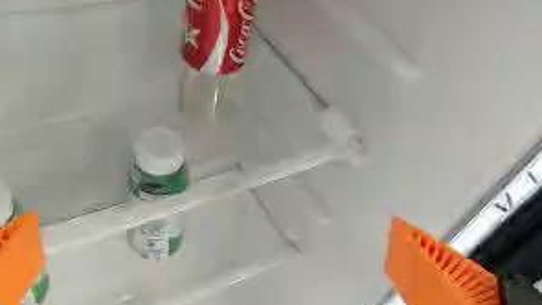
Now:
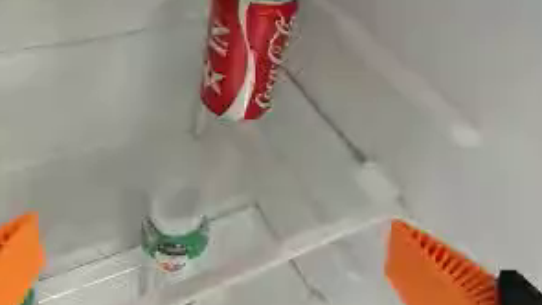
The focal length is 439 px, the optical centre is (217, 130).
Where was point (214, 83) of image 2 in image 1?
[192, 39]
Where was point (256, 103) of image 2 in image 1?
[230, 58]
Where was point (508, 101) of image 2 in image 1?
[437, 38]
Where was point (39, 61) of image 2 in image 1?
[36, 25]
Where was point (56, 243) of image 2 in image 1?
[51, 195]
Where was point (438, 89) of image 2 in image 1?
[383, 34]
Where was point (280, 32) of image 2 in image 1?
out of view
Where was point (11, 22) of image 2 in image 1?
out of view
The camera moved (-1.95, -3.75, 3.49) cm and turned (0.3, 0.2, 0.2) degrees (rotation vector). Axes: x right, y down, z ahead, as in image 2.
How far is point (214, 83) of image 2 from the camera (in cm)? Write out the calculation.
Match in image 1: (192, 39)
Lens distortion: small
Corrected for the turn = (192, 39) rotated by (-0.3, -0.2, -0.2) degrees = (190, 41)
Shift in y = 41 - 83 = -42 px
Pixels from centre = 41 - 130 = -89 px
Depth = (focal length × move down - pixels from centre × move ahead) / shift = (439 × (-3.75) - (-89) × 3.49) / (-42) = (-1646.25 - (-310.61)) / (-42) = -1335.64 / (-42) = 31.8 cm
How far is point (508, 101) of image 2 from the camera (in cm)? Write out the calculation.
Match in image 1: (437, 38)
Lens distortion: small
Corrected for the turn = (437, 38) rotated by (-0.3, -0.2, -0.2) degrees = (435, 40)
Shift in x = 435 - 508 = -73 px
Pixels from centre = 435 - 217 = 218 px
Depth = (focal length × move right - pixels from centre × move ahead) / shift = (439 × (-1.95) - 218 × 3.49) / (-73) = (-856.05 - 760.82) / (-73) = -1616.87 / (-73) = 22.1 cm
